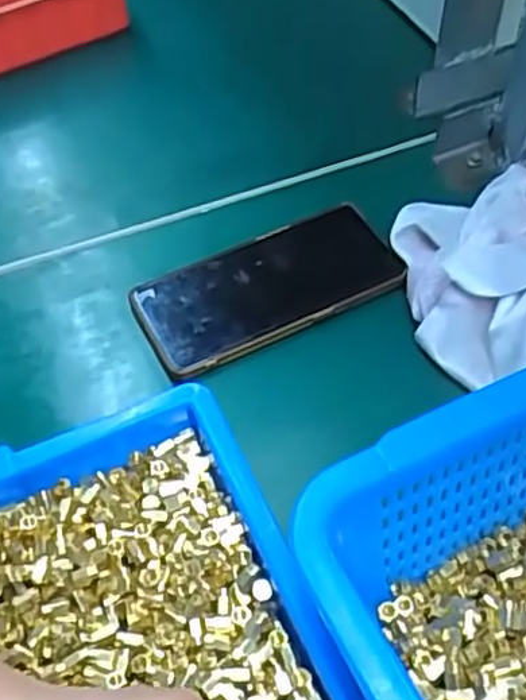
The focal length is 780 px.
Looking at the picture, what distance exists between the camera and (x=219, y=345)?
461 millimetres

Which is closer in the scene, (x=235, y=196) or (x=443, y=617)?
(x=443, y=617)

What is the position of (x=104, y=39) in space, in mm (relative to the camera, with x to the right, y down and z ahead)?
(-140, -273, 694)

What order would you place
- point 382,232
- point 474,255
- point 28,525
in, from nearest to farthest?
point 28,525, point 474,255, point 382,232

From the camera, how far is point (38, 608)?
1.173 feet

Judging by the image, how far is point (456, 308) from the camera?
45.7 cm

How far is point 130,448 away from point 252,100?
431 mm

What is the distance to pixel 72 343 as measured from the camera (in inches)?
18.71

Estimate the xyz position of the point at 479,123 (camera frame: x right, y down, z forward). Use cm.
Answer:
(15.1, -15.8, 55.7)

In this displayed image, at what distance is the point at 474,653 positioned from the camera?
0.329 metres

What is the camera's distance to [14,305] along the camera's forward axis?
492 millimetres

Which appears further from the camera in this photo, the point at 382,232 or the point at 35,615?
the point at 382,232

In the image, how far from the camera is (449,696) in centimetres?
32.7

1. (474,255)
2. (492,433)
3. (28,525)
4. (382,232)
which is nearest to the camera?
(492,433)

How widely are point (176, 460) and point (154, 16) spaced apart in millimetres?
508

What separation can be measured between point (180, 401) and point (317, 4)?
534 millimetres

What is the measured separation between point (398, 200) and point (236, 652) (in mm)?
327

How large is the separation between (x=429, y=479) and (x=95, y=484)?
16.5 cm

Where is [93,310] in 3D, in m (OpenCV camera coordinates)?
(-0.107, -0.024, 0.489)

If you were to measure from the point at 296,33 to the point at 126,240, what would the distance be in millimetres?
349

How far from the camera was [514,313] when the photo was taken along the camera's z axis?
0.439 m

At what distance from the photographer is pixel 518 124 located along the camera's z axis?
1.809ft
